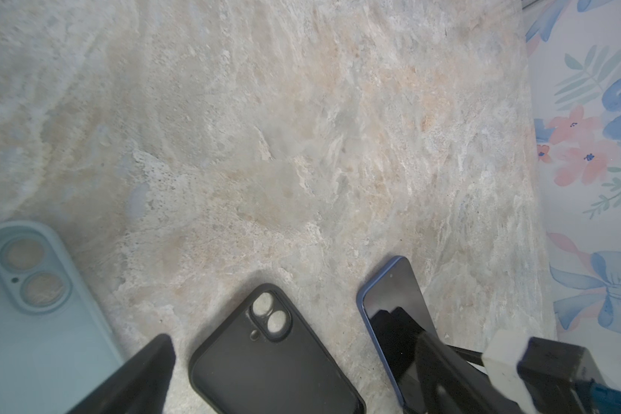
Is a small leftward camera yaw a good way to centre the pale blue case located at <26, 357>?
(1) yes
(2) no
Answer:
(1) yes
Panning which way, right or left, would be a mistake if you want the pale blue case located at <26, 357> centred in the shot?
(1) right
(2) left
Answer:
(1) right
